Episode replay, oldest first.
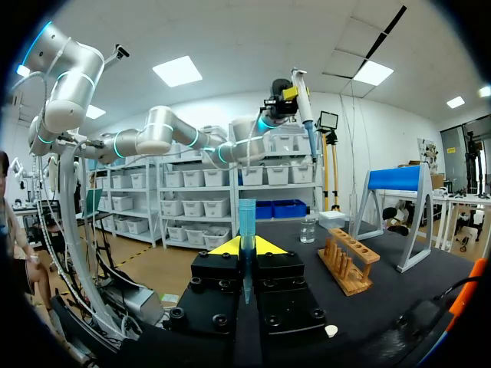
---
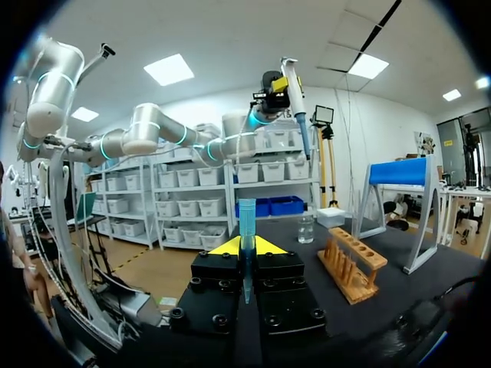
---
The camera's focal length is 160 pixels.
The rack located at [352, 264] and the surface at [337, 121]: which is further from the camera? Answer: surface at [337, 121]
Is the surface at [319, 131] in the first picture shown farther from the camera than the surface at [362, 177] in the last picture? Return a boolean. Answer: false
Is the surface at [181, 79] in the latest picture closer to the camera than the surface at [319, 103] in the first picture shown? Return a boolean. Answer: true
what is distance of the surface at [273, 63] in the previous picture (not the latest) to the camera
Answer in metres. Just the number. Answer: 1.86
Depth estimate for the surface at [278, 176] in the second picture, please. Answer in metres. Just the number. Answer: 1.93
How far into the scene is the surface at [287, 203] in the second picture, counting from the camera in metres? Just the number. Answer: 1.89
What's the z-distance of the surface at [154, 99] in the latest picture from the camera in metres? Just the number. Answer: 2.47
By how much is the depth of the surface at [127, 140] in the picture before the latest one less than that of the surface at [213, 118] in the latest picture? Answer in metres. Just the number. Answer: 2.09
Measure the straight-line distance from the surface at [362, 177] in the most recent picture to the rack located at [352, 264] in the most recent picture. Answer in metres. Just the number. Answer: 2.87
